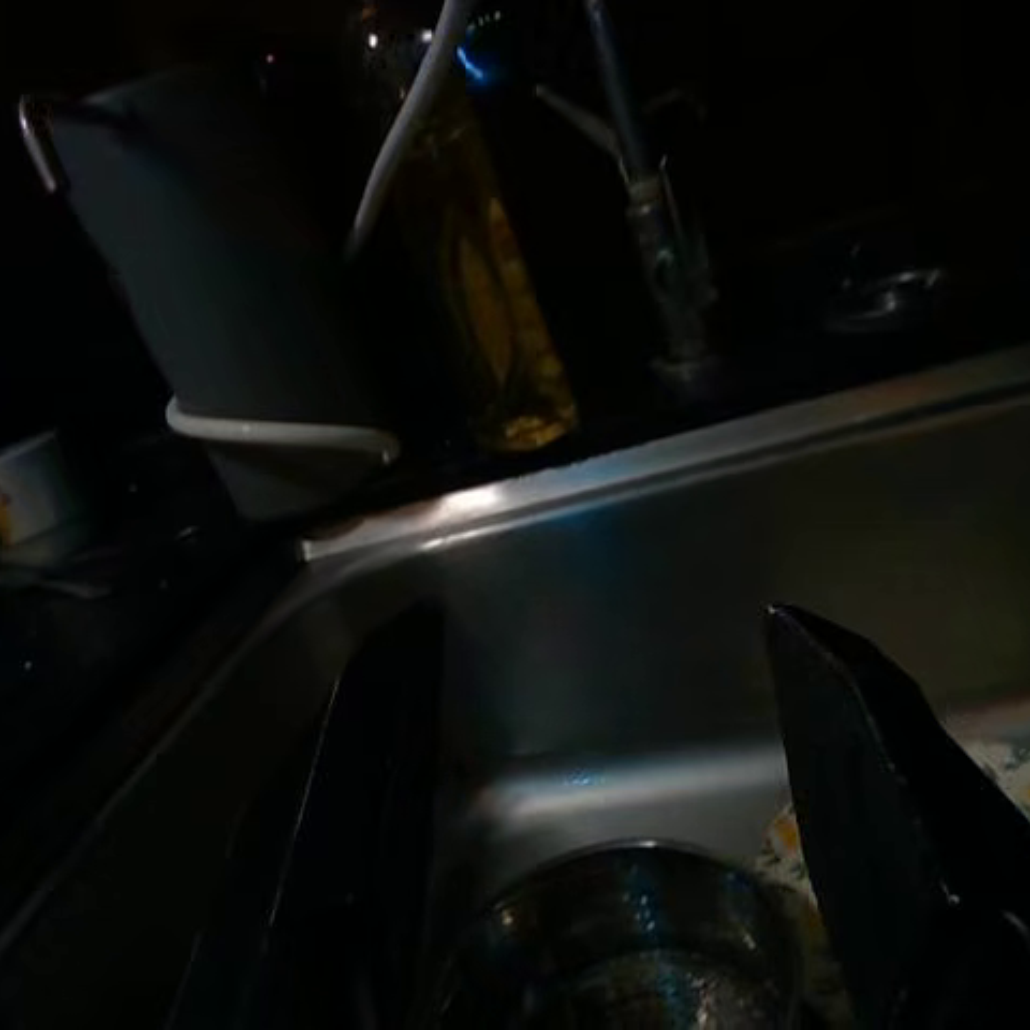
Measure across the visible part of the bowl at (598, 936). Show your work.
True size ~ 14.5 cm
Edges: (458, 936), (795, 936)
Size in pixels = 795 - 458 = 337 px
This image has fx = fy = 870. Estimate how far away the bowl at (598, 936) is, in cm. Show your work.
Depth = focal length * true size / size in pixels = 870 * 14.5 / 337 = 37.4 cm
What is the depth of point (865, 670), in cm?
8.8
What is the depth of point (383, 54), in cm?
41.8
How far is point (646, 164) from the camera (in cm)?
44.8
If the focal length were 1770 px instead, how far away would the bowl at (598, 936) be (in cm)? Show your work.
Depth = focal length * true size / size in pixels = 1770 * 14.5 / 337 = 76.2 cm
